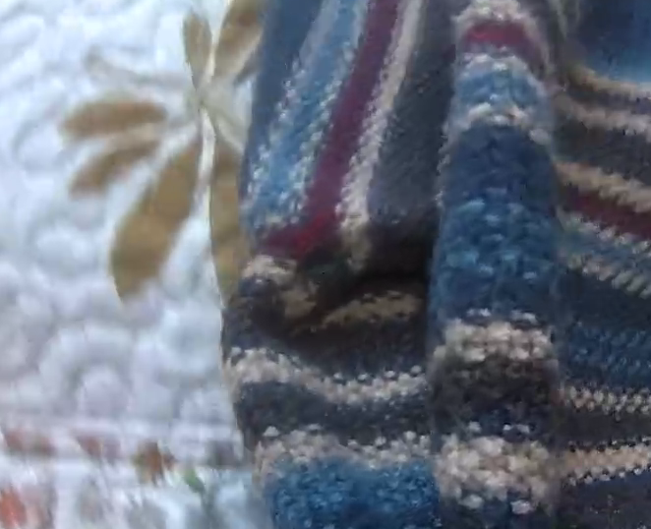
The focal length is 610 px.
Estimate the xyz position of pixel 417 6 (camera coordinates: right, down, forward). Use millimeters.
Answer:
(25, -85, 184)

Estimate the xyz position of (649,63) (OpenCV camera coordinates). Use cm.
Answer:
(10.7, -7.4, 18.0)

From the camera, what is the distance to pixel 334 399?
0.136 meters

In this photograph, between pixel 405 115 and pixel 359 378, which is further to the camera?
pixel 405 115

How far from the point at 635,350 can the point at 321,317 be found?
0.086 m

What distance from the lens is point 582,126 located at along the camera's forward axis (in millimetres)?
169

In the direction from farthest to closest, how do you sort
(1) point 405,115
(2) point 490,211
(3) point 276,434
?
(1) point 405,115 → (3) point 276,434 → (2) point 490,211

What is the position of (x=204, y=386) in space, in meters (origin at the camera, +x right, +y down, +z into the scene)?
(-0.036, 0.034, 0.172)

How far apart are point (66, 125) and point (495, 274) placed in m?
0.157

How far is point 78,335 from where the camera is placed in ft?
0.564

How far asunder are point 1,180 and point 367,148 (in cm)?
12.3

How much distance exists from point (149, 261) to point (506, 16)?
12.1 centimetres

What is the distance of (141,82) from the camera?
7.81 inches

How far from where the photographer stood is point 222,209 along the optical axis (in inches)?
7.40

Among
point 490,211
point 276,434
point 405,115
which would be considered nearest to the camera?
point 490,211

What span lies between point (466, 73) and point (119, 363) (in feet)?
0.405

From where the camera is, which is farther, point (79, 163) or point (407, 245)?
point (79, 163)

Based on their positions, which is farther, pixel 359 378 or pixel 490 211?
pixel 359 378

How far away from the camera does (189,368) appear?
0.173 meters

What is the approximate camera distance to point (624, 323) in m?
0.151

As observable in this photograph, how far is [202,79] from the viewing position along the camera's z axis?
20.1 centimetres

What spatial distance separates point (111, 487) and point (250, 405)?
6.0 centimetres

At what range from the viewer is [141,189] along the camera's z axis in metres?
0.187
